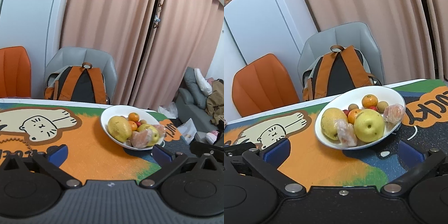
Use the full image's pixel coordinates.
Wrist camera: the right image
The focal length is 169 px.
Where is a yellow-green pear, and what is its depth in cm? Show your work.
Pixel: (369, 128)
Edges: (364, 109), (373, 141)
Size in the image = sqrt((373 - 364)^2 + (141 - 109)^2) = 33 px
True size: about 5.9 cm
Distance = focal length * true size / size in the image = 169 * 5.9 / 33 = 30.2 cm
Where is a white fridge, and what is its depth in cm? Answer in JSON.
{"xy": [266, 15], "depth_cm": 96.2}
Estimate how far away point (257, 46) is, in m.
1.088
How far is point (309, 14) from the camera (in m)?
1.338
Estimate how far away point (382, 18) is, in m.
1.303
